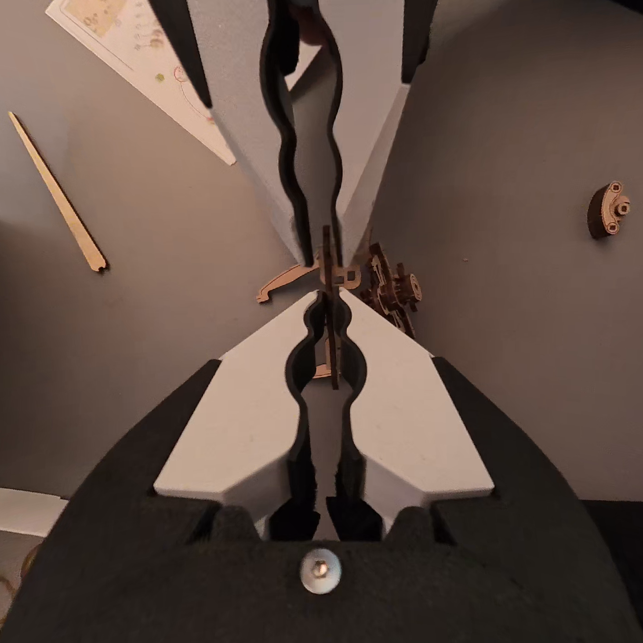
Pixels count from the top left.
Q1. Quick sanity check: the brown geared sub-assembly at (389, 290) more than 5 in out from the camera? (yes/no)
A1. yes

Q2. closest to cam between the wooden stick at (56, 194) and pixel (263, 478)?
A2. pixel (263, 478)

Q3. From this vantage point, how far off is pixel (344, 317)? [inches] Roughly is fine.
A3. around 5 in

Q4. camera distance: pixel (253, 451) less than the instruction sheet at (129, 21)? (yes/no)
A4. yes

